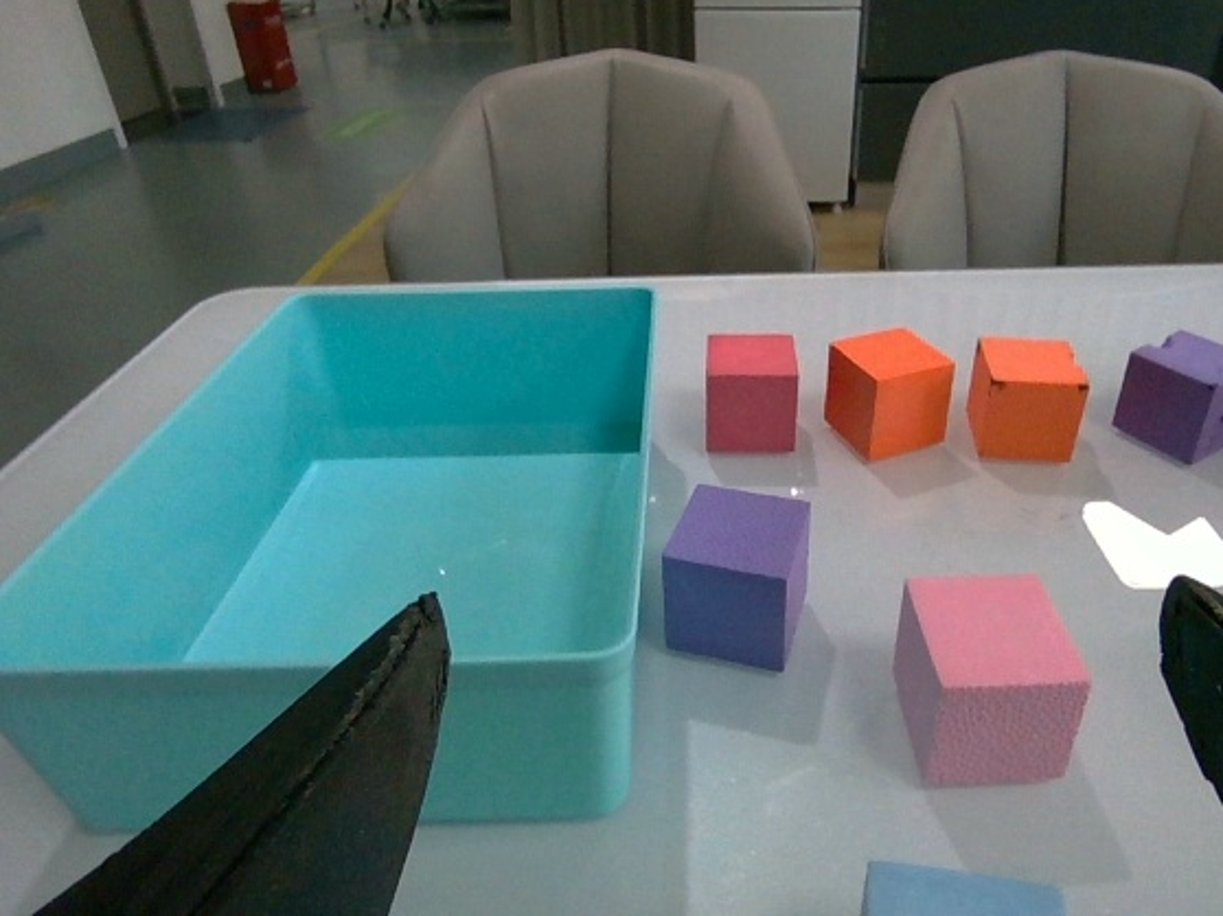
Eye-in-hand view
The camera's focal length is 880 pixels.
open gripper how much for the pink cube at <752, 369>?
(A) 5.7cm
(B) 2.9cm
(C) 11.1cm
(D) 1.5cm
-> A
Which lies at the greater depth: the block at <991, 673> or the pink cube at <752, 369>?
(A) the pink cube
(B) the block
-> A
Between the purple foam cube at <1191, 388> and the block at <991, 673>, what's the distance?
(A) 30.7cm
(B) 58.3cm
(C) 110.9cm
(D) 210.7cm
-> A
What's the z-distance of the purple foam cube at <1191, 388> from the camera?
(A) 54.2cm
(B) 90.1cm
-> A
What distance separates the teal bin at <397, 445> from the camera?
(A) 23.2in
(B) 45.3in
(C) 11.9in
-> A
